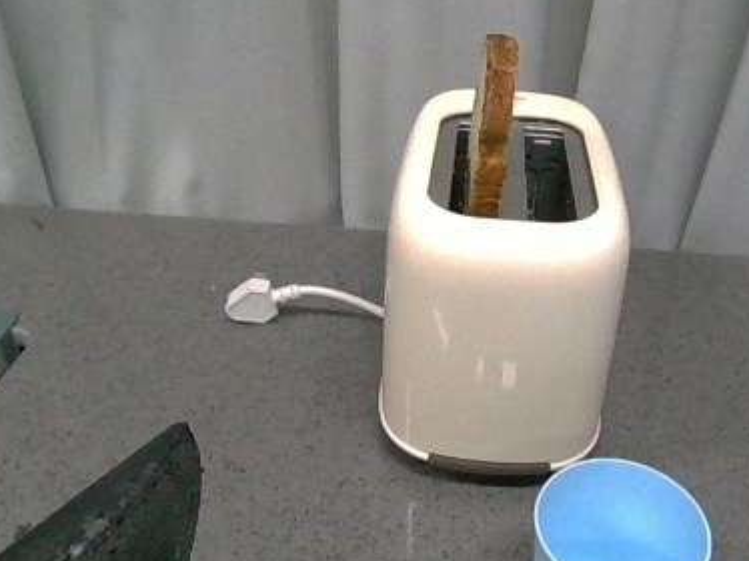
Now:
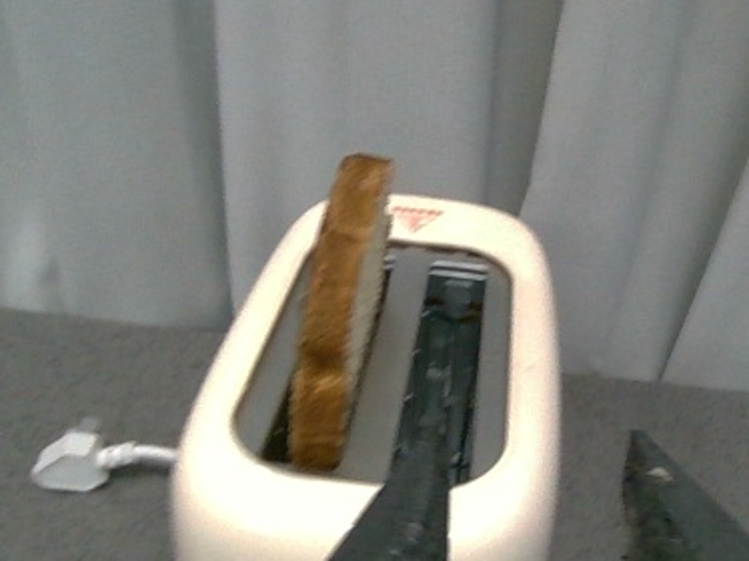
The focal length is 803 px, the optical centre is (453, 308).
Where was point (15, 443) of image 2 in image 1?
[200, 296]
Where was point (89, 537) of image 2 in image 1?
[273, 349]
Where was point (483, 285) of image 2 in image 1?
[561, 140]
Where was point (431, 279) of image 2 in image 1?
[526, 138]
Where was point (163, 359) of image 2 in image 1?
[294, 244]
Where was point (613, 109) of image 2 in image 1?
[640, 29]
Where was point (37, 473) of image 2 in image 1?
[228, 308]
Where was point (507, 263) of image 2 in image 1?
[576, 124]
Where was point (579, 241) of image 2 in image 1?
[615, 135]
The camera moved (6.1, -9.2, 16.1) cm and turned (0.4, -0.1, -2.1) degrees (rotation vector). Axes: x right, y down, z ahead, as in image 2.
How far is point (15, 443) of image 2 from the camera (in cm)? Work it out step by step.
Same point in image 1: (200, 296)
Lens distortion: small
Corrected for the turn = (200, 296) rotated by (-0.4, 0.1, 2.1) degrees = (202, 292)
Disparity in x = 202 - 15 = 187 px
Pixels from centre = 202 - 453 = -251 px
Depth = (focal length * move right - pixels from centre * move ahead) / disparity = (803 * 6.1 - (-251) * 16.1) / 187 = (4898.3 - (-4041.1)) / 187 = 8939.4 / 187 = 47.8 cm
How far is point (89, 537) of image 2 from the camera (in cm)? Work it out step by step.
Same point in image 1: (273, 349)
Lens distortion: small
Corrected for the turn = (273, 349) rotated by (-0.4, 0.1, 2.1) degrees = (273, 348)
Disparity in y = 348 - 537 = -189 px
Pixels from centre = 348 - 308 = 40 px
Depth = (focal length * move down - pixels from centre * move ahead) / disparity = (803 * (-9.2) - 40 * 16.1) / (-189) = (-7387.6 - 644) / (-189) = -8031.6 / (-189) = 42.5 cm
